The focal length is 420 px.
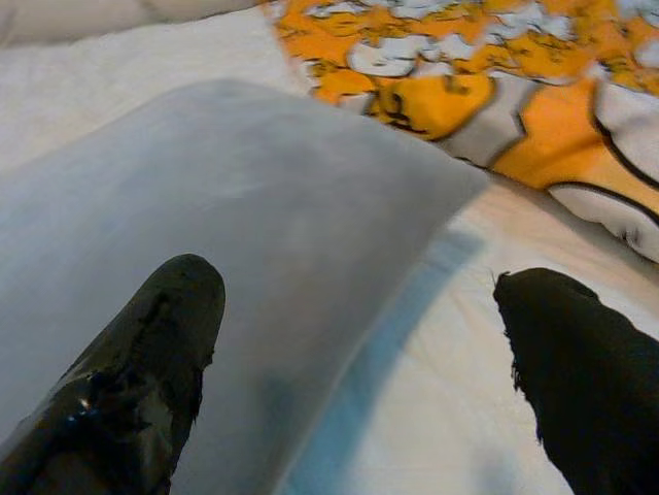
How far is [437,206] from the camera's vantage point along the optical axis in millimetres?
258

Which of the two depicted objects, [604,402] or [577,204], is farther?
[577,204]

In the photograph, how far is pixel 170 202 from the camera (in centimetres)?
18.3

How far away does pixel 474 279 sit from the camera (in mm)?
327

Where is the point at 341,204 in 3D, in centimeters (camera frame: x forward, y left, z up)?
(21.0, -0.5, 1.9)

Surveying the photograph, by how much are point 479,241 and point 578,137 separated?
111 millimetres

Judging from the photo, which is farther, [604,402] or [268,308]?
[268,308]

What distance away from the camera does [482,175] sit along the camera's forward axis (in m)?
0.304

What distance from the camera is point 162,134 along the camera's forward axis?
0.709ft

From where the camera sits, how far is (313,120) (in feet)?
0.816

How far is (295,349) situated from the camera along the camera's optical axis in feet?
0.552

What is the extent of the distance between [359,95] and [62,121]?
1.432ft

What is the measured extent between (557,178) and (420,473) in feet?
0.832

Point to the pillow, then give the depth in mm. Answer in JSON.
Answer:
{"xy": [237, 236], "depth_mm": 178}

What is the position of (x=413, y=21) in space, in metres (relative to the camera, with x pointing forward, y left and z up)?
(0.744, -0.147, 0.394)

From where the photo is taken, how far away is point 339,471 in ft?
0.783

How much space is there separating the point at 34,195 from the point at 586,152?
0.362 meters

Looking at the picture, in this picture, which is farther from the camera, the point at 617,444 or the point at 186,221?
the point at 186,221
